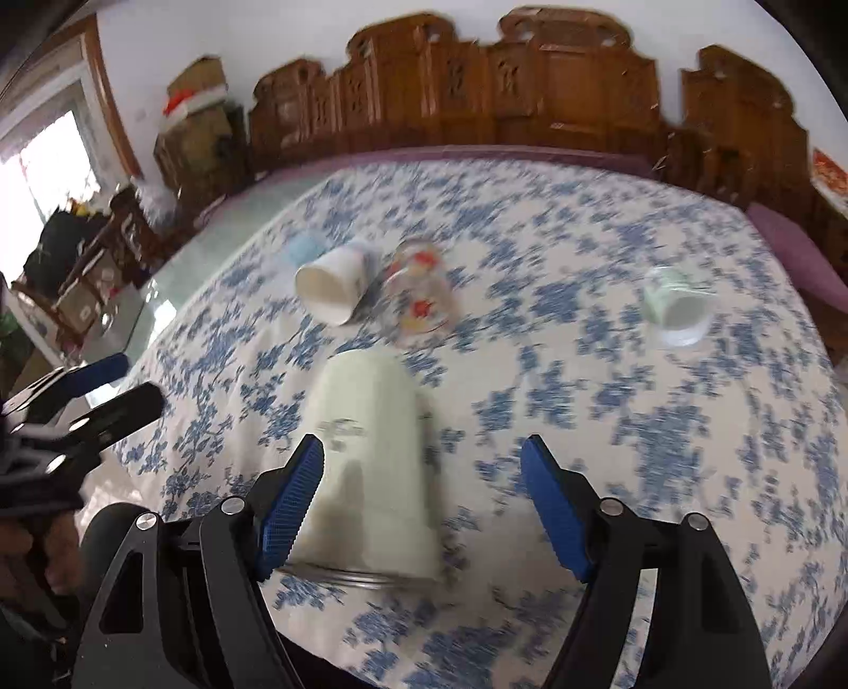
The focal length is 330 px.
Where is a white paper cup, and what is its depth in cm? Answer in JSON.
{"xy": [331, 285], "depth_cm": 30.3}
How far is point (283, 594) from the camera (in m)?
0.164
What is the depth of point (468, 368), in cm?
26.5
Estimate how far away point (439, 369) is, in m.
0.269
